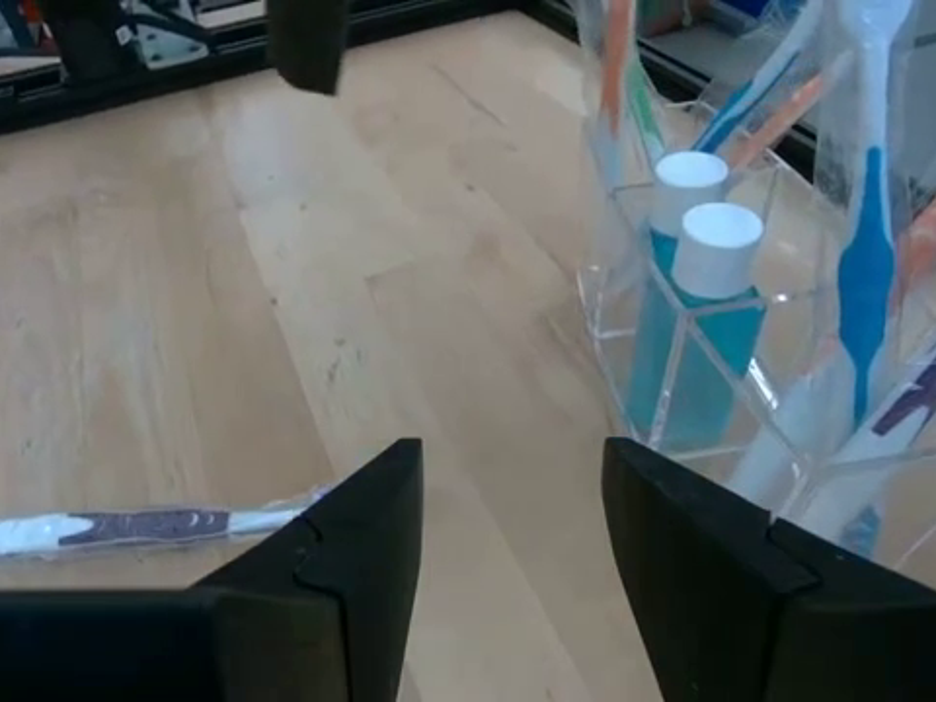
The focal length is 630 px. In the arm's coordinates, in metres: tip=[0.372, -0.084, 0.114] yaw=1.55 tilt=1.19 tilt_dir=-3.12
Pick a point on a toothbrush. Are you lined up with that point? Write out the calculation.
Toothbrush: at (749, 96)
Going straight down, the gripper lands at: (529, 694)
Error right in the picture ≈ 0.086 m
Error up in the picture ≈ 0.138 m
Picture right, in the arm's axes = (cos(yaw), sin(yaw)) = (cos(1.55), sin(1.55)) = (0.021, 1.000)
Picture up, in the arm's axes = (-sin(yaw), cos(yaw)) = (-1.000, 0.021)
Move = error right × picture right + error up × picture up = 0.086 × (0.021, 1.000) + 0.138 × (-1.000, 0.021) = (-0.136, 0.089) m
Target = tip + move = (0.372, -0.084) + (-0.136, 0.089) = (0.236, 0.005) m
Distance to move = √((-0.136)² + 0.089²) = 0.163 m
Lined up (within 0.02 m)? 0.163 ≥ 0.02, so no
